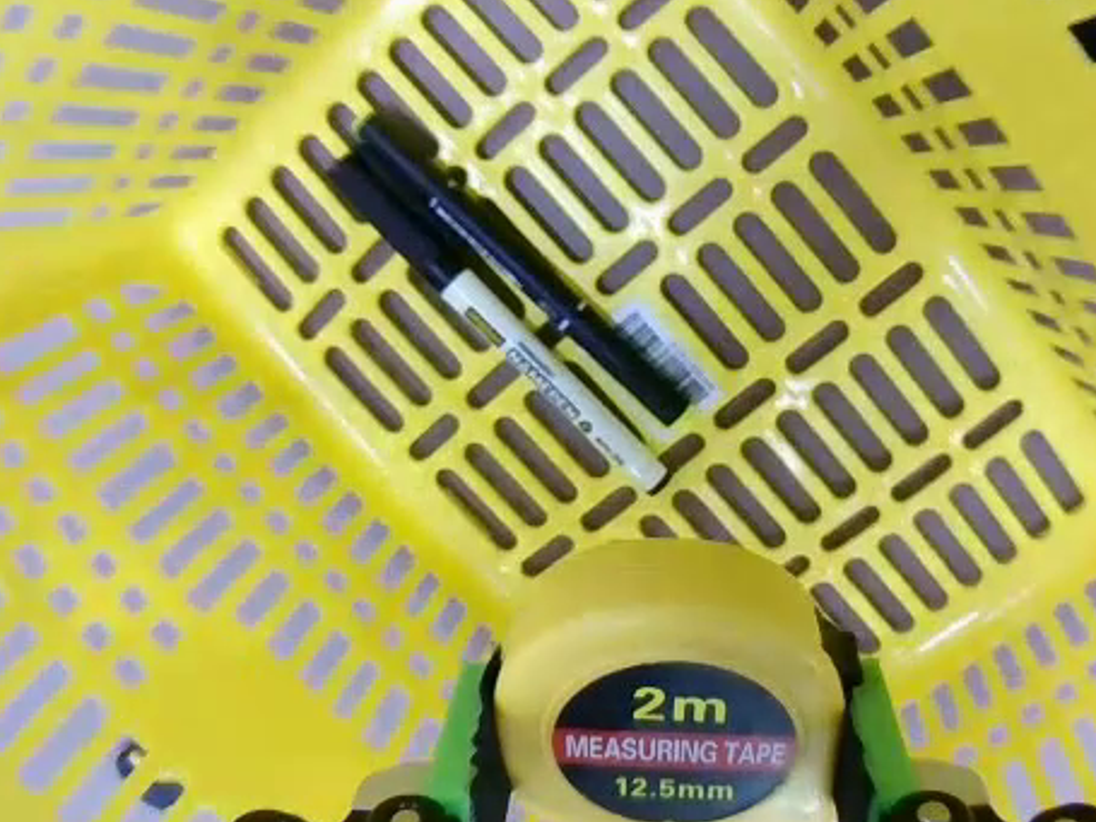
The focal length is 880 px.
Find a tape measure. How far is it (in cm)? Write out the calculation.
Location: (668, 697)
Endpoints: (500, 681), (842, 697)
Span in pixels = sqrt((842 - 500)^2 + (697 - 681)^2) = 342 px
Physical span: about 4.9 cm
Distance = focal length * physical span / span in pixels = 880 * 4.9 / 342 = 12.6 cm
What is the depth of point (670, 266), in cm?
24.8
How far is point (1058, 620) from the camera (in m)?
0.25
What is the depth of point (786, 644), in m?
0.12
